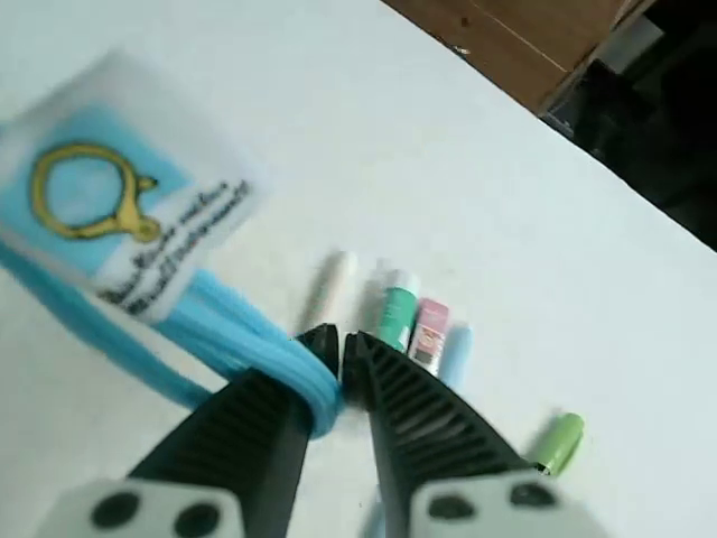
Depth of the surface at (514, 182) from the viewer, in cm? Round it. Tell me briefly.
The estimated depth of the surface at (514, 182) from the camera is 35cm.
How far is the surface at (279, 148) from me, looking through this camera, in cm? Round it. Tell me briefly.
Looking through the camera, the surface at (279, 148) is about 28cm away.
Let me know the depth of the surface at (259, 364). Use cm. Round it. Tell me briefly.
The distance from the camera to the surface at (259, 364) is 10cm.
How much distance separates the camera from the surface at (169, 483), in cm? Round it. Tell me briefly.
In this image, the depth of the surface at (169, 483) is roughly 8cm.
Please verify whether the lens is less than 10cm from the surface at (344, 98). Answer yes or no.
No
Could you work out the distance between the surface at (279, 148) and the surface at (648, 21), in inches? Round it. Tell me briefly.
The direct distance between the surface at (279, 148) and the surface at (648, 21) works out to 76in.
